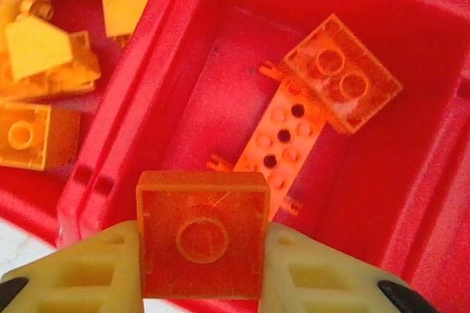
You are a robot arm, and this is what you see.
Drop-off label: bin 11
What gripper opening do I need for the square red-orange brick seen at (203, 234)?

~30mm

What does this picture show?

A gripper with pale yellow fingers is at a red tray containing orange toy bricks, with more yellow-orange bricks off to the left.

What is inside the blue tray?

The tray is red; it has orange toy bricks.

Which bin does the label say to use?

Bin 11

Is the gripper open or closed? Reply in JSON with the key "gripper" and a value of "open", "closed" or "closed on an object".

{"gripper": "closed on an object"}

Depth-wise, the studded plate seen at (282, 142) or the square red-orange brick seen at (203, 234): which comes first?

The square red-orange brick

